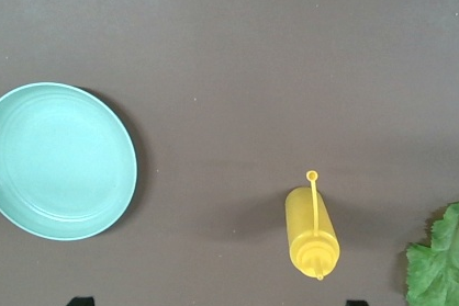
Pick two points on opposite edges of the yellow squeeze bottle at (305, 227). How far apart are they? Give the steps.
Real size ≈ 4.4 cm
Opposite edges: (287, 233), (330, 220)
Apparent size = √((330 − 287)² + (233 − 220)²) = 45 px
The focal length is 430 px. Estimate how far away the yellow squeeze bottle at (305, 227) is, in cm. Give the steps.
Distance = focal length × real size / apparent size = 430 × 4.4 / 45 = 42.0 cm
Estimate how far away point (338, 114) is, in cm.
51.0
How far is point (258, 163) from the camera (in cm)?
52.8
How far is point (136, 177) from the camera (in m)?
0.52
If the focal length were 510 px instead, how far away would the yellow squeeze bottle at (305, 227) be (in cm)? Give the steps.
Distance = focal length × real size / apparent size = 510 × 4.4 / 45 = 49.9 cm
